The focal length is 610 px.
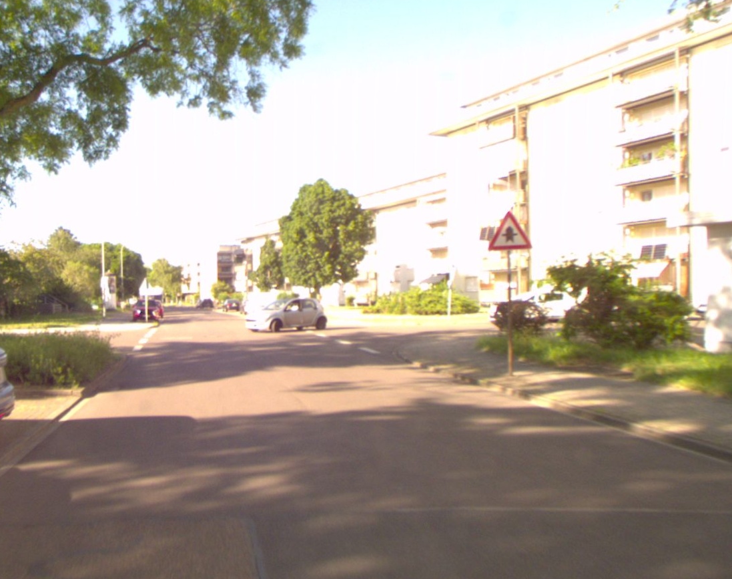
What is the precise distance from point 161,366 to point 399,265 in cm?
6140

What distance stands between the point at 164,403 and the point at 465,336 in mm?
15292

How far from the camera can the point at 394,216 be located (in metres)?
75.2

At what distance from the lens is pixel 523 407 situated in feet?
33.1

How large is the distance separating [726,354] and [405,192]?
6333cm

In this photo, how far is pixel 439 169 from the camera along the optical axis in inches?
2756

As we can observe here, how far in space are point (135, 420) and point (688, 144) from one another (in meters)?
47.4

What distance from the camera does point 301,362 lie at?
15107 millimetres

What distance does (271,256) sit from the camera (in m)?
74.7

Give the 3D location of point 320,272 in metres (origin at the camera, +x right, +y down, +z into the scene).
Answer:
(-4.38, -1.43, 51.98)

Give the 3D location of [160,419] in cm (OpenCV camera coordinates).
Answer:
(-298, 186, 824)

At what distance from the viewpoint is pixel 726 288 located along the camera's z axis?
13.5 m

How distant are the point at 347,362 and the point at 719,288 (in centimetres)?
731

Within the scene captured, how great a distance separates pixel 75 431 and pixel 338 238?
2057 inches

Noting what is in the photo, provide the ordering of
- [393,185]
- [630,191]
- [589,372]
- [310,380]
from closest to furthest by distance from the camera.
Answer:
[310,380] < [589,372] < [630,191] < [393,185]

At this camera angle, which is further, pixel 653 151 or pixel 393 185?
pixel 393 185

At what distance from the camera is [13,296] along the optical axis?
35486 mm

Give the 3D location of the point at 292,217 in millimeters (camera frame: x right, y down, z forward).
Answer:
(-7282, -6624, 55977)

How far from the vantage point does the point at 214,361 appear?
1520 cm

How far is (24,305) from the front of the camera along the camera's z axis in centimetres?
4004

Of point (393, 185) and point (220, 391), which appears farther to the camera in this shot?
point (393, 185)

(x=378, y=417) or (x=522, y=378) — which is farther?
(x=522, y=378)

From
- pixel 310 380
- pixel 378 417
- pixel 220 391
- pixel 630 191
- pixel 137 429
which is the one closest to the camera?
pixel 137 429
